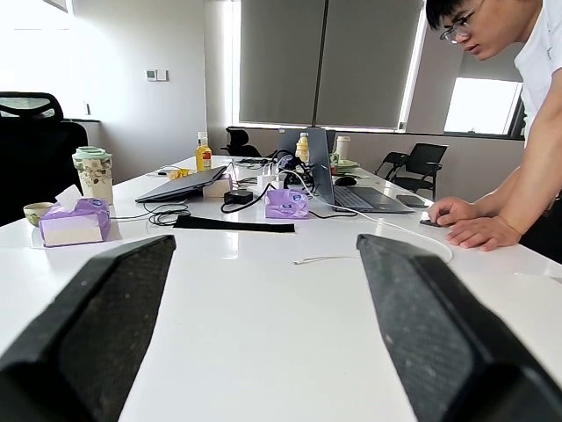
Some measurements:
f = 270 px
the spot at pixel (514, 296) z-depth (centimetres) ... 41.2
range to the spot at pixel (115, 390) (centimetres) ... 6.7
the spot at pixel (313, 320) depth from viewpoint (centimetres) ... 33.9
